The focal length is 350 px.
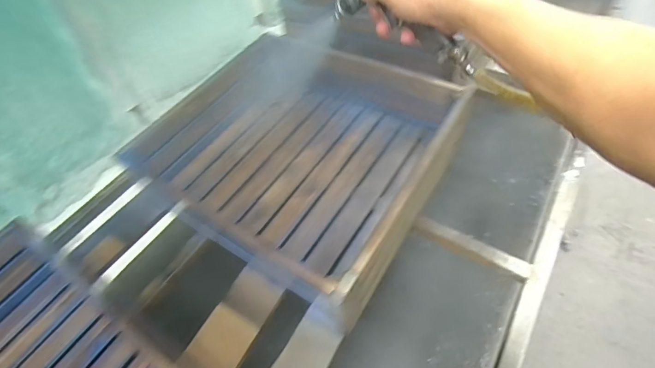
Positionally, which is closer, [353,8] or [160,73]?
[353,8]

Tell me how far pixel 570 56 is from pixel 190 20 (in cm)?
222.4

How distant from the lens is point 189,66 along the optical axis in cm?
217.3

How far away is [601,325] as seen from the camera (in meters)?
1.252

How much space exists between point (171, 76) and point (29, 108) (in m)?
0.738

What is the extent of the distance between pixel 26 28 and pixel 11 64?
15.6cm

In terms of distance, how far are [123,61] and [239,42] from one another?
0.790m

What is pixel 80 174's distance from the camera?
174.4 centimetres

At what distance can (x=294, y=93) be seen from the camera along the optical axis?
0.935 m

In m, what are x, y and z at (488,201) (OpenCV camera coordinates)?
(0.482, 0.052, 1.053)

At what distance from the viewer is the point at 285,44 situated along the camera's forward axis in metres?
0.904

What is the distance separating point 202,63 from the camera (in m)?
2.239

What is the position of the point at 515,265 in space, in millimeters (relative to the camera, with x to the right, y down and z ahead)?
(362, 158, 677)

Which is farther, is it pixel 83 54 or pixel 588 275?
pixel 83 54

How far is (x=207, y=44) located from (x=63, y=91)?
0.888 m

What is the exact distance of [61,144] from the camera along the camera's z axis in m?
1.659

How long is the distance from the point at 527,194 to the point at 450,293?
449 mm

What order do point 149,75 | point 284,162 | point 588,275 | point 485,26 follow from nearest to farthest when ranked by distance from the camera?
point 485,26, point 284,162, point 588,275, point 149,75

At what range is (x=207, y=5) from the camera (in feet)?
6.877

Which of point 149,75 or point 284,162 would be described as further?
point 149,75

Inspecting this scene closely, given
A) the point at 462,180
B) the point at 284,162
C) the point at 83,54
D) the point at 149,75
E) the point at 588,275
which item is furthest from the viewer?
the point at 149,75

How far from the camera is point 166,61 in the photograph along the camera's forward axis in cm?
202.2

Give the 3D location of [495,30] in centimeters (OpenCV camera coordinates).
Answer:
(14.7, -13.4, 30.7)
